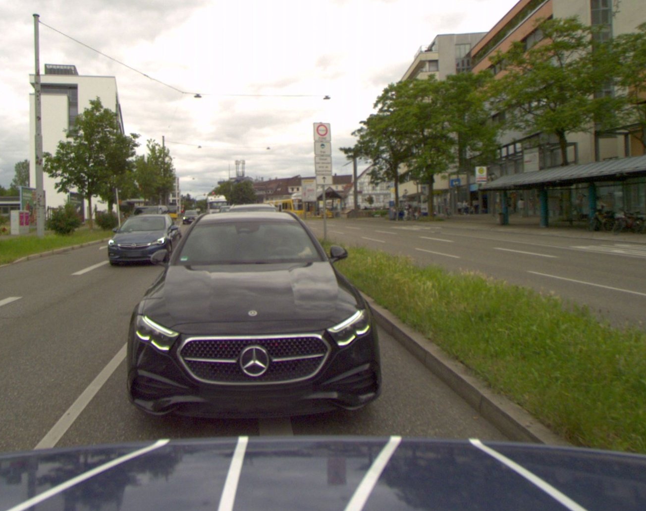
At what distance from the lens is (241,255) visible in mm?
6263

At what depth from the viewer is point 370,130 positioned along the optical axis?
46228 millimetres

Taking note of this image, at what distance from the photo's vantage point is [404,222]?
40.0 metres

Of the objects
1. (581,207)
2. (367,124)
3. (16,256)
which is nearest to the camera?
(16,256)

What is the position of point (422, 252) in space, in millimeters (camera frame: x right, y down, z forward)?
(3307, -184, 16955)

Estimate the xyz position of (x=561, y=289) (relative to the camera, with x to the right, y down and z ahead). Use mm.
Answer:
(4510, 596, 9988)

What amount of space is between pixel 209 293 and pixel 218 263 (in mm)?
1806

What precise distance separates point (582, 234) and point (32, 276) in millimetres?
24273

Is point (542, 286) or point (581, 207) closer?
point (542, 286)

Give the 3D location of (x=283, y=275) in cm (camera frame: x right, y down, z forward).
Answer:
(-44, 19, 456)

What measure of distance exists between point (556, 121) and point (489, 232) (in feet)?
23.4

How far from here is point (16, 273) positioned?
11479 millimetres

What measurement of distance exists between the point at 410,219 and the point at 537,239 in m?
20.3

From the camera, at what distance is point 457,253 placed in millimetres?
16873

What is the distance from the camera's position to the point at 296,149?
14.2 m

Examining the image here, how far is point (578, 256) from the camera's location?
17.3 meters

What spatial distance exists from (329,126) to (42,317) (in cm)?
1038

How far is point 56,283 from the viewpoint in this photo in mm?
9981

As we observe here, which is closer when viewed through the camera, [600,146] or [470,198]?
[600,146]

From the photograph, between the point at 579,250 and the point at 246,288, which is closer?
the point at 246,288

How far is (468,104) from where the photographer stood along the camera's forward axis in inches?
1500

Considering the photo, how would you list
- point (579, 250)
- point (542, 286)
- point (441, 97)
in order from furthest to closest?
point (441, 97)
point (579, 250)
point (542, 286)

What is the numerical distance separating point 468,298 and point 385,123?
1382 inches
